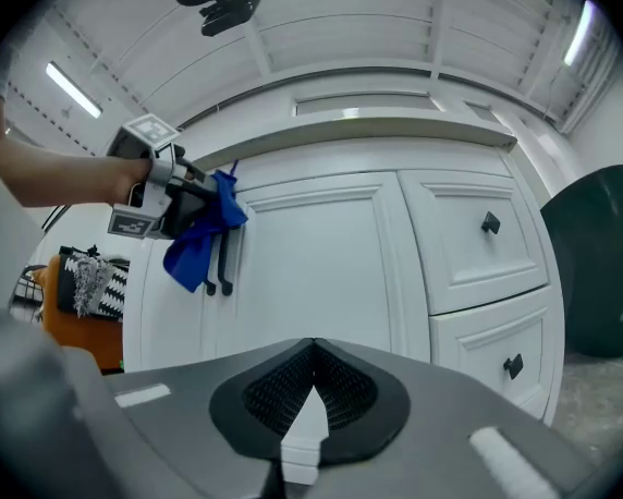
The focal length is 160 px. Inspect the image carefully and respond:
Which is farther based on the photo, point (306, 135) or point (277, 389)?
point (306, 135)

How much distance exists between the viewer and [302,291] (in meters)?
0.209

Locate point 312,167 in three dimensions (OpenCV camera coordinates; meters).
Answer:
(0.001, -0.144, 0.272)

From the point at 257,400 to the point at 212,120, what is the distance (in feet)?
8.065

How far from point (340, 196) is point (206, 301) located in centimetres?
26.5

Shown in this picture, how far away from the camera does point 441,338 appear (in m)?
0.148

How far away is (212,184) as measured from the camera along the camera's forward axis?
231mm

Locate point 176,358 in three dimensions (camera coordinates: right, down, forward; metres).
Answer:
(-0.235, 0.187, 0.205)

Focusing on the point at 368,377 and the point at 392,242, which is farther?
the point at 392,242

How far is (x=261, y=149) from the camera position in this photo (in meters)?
0.299

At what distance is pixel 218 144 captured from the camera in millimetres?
299

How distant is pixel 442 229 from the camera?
7.71 inches

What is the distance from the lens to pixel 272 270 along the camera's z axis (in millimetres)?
226

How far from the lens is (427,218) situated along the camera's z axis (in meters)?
0.203

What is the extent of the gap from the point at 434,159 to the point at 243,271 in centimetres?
37.6

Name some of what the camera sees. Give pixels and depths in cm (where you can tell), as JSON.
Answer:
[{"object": "cloth", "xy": [200, 239], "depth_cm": 23.1}, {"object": "black door handles", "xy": [220, 276], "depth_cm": 21.3}, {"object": "dark green bin", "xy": [610, 266]}]

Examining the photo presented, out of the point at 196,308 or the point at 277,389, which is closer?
the point at 277,389

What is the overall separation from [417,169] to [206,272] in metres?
0.381
